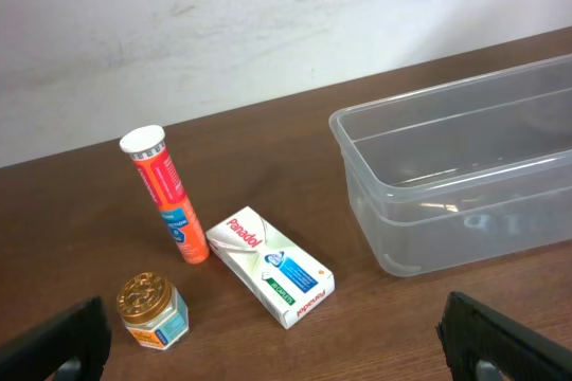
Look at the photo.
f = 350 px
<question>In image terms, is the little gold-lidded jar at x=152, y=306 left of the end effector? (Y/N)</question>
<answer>Y</answer>
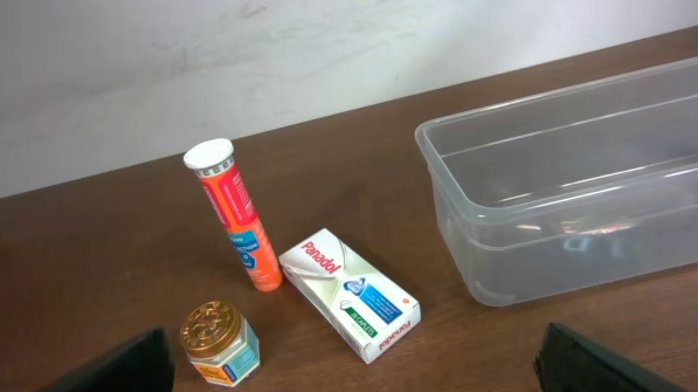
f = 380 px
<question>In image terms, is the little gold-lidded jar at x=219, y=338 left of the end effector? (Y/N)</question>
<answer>Y</answer>
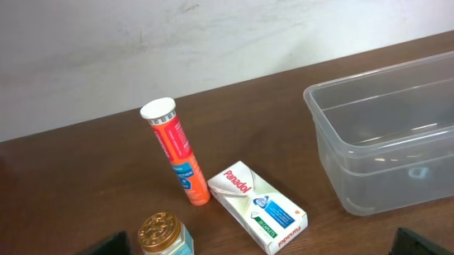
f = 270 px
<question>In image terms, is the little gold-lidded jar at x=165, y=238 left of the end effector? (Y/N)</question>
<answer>Y</answer>
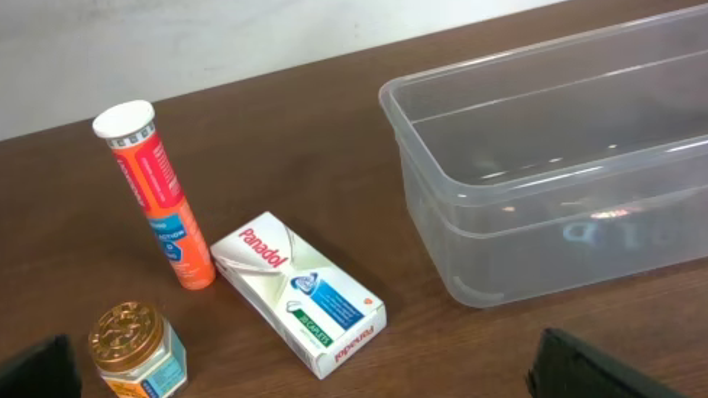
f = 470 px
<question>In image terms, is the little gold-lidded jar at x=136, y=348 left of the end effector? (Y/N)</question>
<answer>Y</answer>
